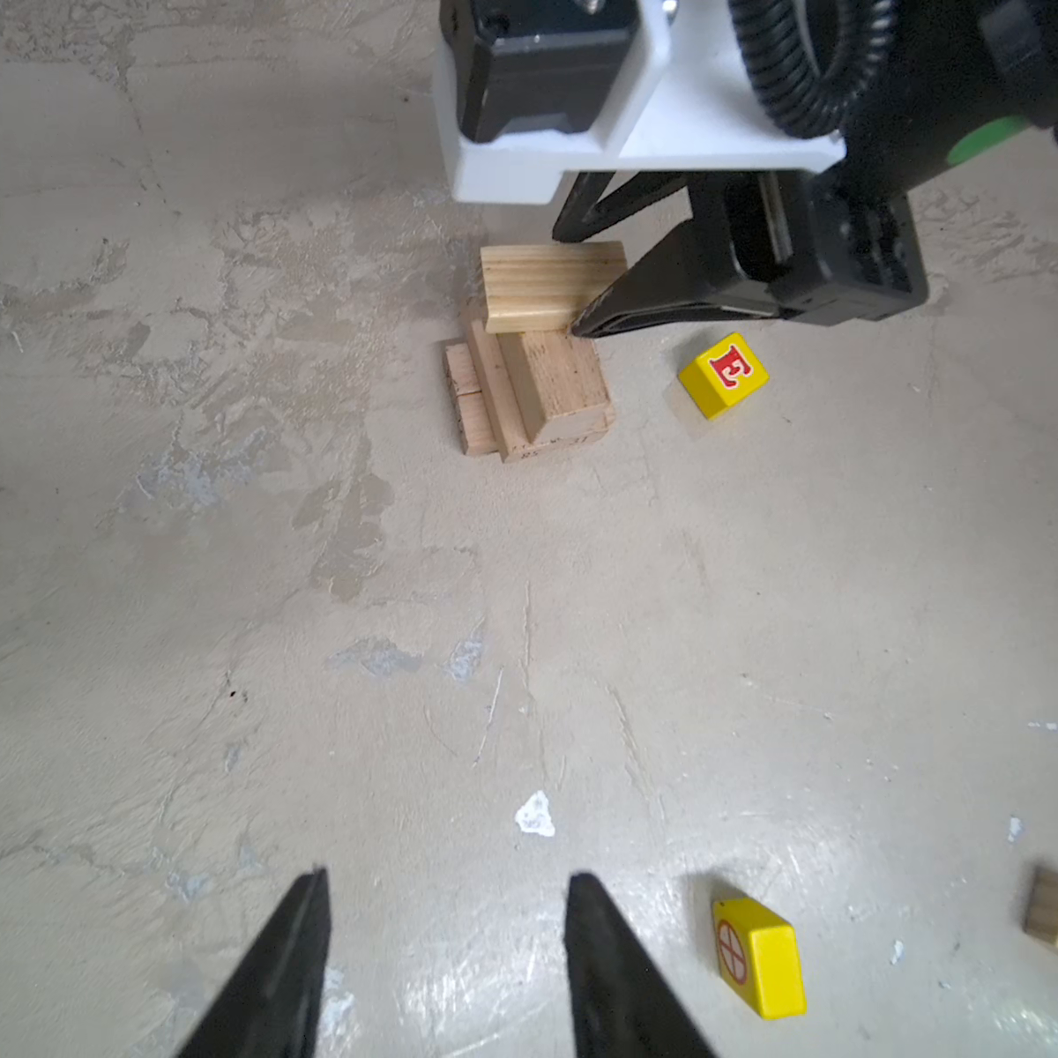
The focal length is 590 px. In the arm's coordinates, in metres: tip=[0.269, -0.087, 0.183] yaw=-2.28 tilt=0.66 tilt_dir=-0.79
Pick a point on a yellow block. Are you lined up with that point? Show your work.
Yellow block: at (756, 935)
Going straight down, the gripper lands at: (418, 711)
Offset right in the image ≈ 0.131 m
Offset up in the image ≈ -0.076 m
Image right, in the arm's axes = (cos(yaw), sin(yaw)) = (cos(-2.28), sin(-2.28)) = (-0.651, -0.759)
Image up, in the arm's axes = (-sin(yaw), cos(yaw)) = (0.759, -0.651)
Move = offset right × image right + offset up × image up = 0.131 × (-0.651, -0.759) + (-0.076) × (0.759, -0.651) = (-0.143, -0.050) m
Target = tip + move = (0.269, -0.087) + (-0.143, -0.050) = (0.126, -0.137) m
Length of the move = √((-0.143)² + (-0.050)²) = 0.151 m
Lined up (within 0.02 m)? 0.151 ≥ 0.02, so no
